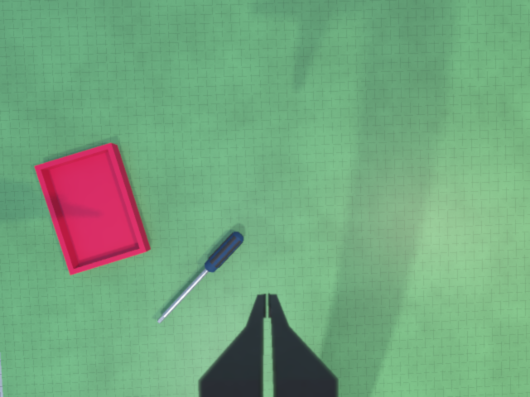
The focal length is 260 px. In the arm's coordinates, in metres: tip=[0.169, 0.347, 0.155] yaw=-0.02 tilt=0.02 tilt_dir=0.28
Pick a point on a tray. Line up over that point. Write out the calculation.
Tray: pixel (93, 208)
Spot straight below the gripper: (262, 234)
Error right in the image: about -0.198 m
Error up in the image: about 0.034 m
Image right, in the arm's axes = (cos(yaw), sin(yaw)) = (cos(-0.02), sin(-0.02)) = (1.000, -0.020)
Image up, in the arm's axes = (-sin(yaw), cos(yaw)) = (0.020, 1.000)
Move = error right * image right + error up * image up = -0.198 * (1.000, -0.020) + 0.034 * (0.020, 1.000) = (-0.197, 0.038) m
New position = tip + move = (0.169, 0.347) + (-0.197, 0.038) = (-0.028, 0.385) m
Length of the move = sqrt((-0.197)^2 + 0.038^2) = 0.201 m
Lined up already (within 0.02 m)? 0.201 >= 0.02, so no
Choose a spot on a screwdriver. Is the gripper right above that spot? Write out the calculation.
Screwdriver: pixel (210, 266)
Spot straight below the gripper: (262, 234)
Error right in the image: about -0.059 m
Error up in the image: about -0.033 m
Image right, in the arm's axes = (cos(yaw), sin(yaw)) = (cos(-0.02), sin(-0.02)) = (1.000, -0.020)
Image up, in the arm's axes = (-sin(yaw), cos(yaw)) = (0.020, 1.000)
Move = error right * image right + error up * image up = -0.059 * (1.000, -0.020) + (-0.033) * (0.020, 1.000) = (-0.060, -0.032) m
New position = tip + move = (0.169, 0.347) + (-0.060, -0.032) = (0.109, 0.315) m
Length of the move = sqrt((-0.060)^2 + (-0.032)^2) = 0.068 m
Lined up (within 0.02 m)? 0.068 >= 0.02, so no
